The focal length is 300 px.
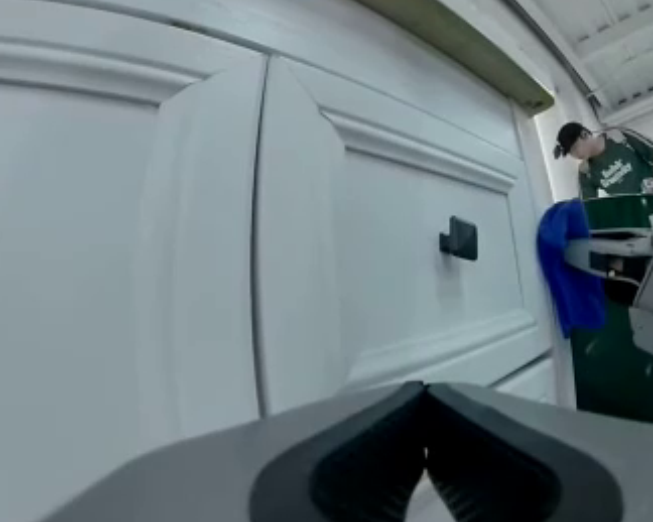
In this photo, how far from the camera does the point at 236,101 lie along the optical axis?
0.15 meters

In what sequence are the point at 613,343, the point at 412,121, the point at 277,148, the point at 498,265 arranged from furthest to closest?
1. the point at 613,343
2. the point at 498,265
3. the point at 412,121
4. the point at 277,148

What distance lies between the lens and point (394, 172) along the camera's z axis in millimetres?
200

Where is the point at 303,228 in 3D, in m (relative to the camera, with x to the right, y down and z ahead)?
(-0.012, -0.016, 0.160)

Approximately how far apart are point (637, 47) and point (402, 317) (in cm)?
418.2

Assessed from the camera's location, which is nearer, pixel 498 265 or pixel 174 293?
pixel 174 293

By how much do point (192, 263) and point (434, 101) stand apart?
224 millimetres

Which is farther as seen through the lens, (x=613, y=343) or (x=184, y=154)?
(x=613, y=343)

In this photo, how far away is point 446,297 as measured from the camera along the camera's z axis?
20.7 cm

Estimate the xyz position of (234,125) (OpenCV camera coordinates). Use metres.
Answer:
(-0.049, -0.067, 0.151)

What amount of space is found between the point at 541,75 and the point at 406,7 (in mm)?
230

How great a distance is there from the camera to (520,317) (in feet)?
0.80

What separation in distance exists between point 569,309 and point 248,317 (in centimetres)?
31.8

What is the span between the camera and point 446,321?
0.20 meters

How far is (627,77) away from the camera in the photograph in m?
2.10

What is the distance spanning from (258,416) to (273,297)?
0.05m

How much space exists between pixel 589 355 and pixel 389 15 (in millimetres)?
1020

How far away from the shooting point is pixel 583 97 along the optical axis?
101.65 inches

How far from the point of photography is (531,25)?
1.94m

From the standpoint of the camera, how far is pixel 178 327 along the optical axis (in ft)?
0.42

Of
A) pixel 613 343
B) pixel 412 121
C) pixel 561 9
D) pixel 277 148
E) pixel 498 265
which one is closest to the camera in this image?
pixel 277 148

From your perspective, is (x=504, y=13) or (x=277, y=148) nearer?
(x=277, y=148)

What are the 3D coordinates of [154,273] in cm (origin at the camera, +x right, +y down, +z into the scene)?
(-7.3, 0.6, 12.9)
